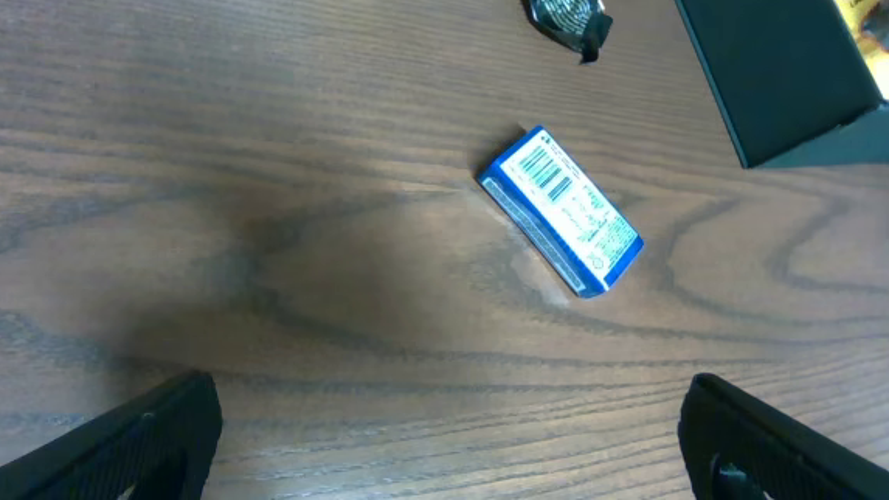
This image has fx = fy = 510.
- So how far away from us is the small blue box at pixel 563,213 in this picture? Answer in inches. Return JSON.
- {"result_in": 8.9}
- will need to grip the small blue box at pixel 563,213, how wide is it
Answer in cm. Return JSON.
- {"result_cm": 3.9}
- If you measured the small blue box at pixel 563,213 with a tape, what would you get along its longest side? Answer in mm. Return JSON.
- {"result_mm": 76}
